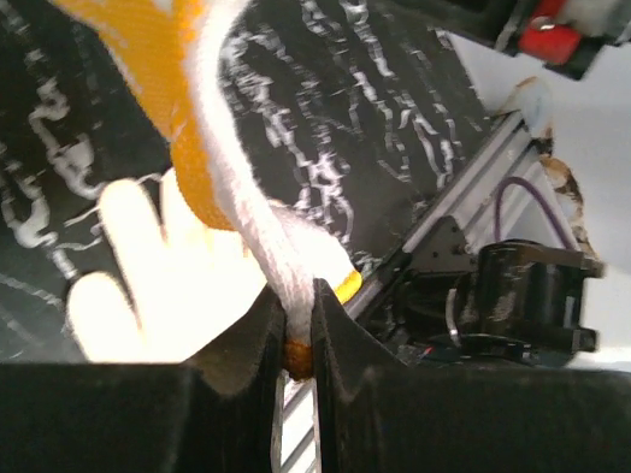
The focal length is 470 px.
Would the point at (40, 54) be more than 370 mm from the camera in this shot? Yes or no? no
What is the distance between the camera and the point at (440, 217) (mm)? 462 mm
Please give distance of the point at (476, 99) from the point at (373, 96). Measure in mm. 162 mm
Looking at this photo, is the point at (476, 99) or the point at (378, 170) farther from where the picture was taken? the point at (476, 99)
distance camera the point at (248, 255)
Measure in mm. 327 mm
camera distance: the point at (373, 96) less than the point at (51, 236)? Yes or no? no
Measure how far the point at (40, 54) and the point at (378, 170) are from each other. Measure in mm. 269 mm
